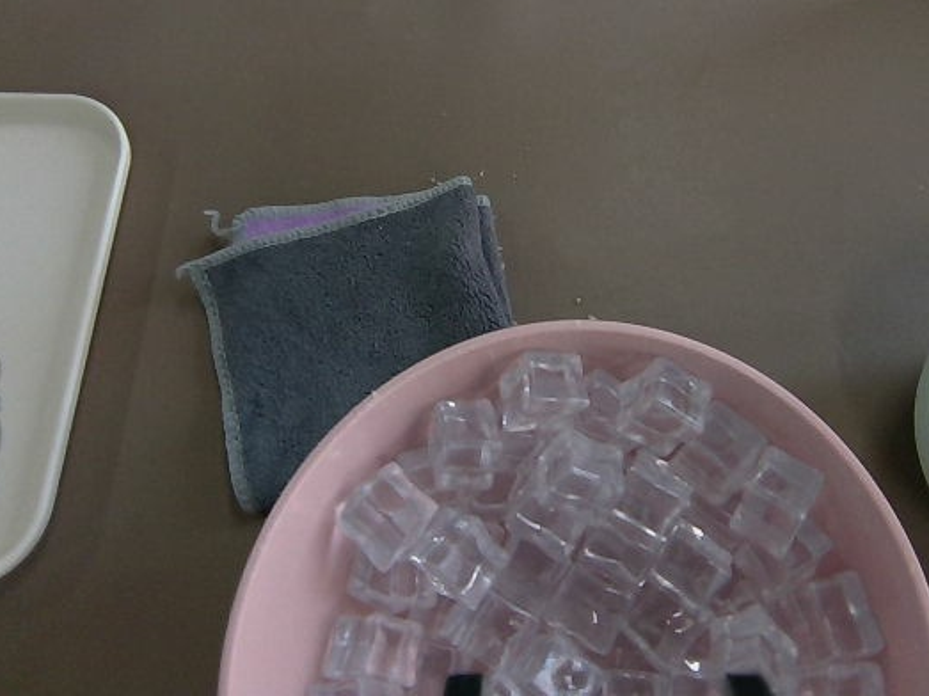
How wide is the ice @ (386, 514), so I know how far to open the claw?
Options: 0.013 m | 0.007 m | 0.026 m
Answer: 0.026 m
